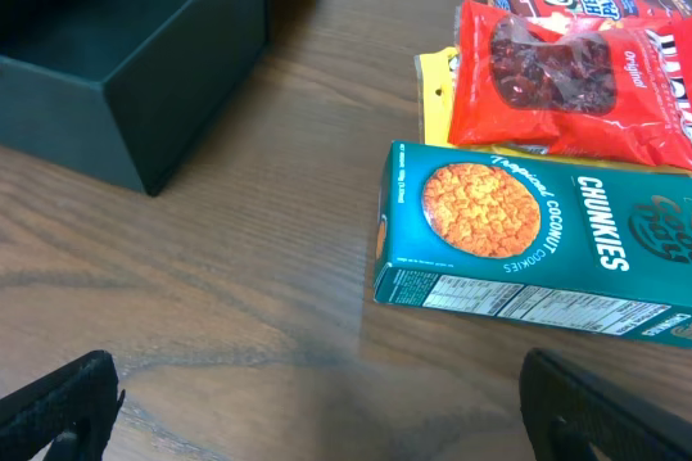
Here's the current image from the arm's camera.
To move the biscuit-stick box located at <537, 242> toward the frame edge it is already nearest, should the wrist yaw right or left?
Left.

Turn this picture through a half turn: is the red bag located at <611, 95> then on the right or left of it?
Left.

